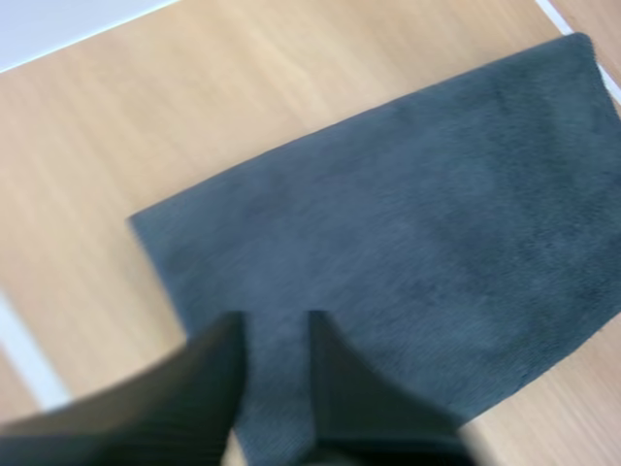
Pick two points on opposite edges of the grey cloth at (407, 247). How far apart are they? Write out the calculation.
Physical size ≈ 19.6 cm
Opposite edges: (354, 116), (476, 415)
Size in the image = sqrt((476 - 354)^2 + (415 - 116)^2) = 323 px
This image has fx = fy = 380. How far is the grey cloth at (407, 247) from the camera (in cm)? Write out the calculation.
Distance = focal length * physical size / size in the image = 380 * 19.6 / 323 = 23.1 cm
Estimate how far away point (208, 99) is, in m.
0.23
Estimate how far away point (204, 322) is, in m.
0.20
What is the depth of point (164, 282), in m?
0.20
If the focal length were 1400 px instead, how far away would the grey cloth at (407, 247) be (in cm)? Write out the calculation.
Distance = focal length * physical size / size in the image = 1400 * 19.6 / 323 = 85.0 cm
